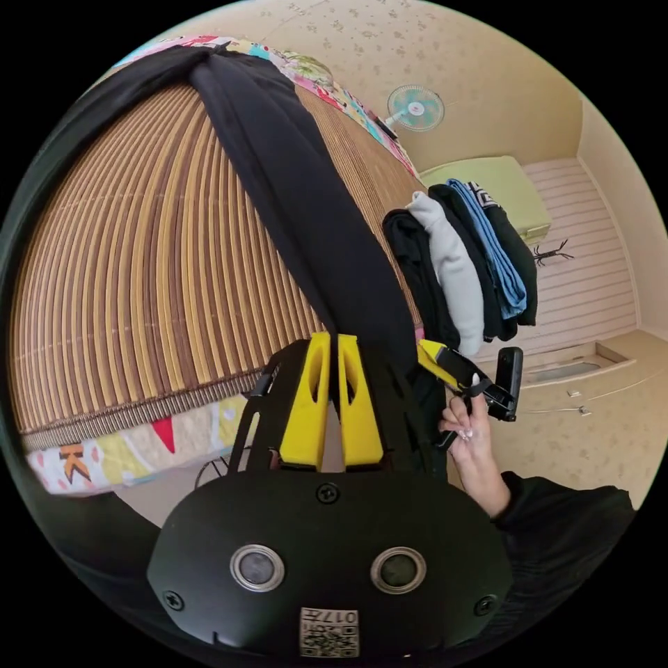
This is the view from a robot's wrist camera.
What's the spatial distance between the point at x=378, y=480 and the point at x=378, y=442 in centimeters? Just the number. -> 1.8
Along the viewing direction, how far away is the point at x=280, y=414 in centimeters? Just the number. -> 7.4
From where this photo was taken, how far away is the point at x=504, y=300 in centimeters? Just the number. -> 31.6
Distance of the point at x=500, y=325 from the lens in centimeters? Just the number. -> 33.7
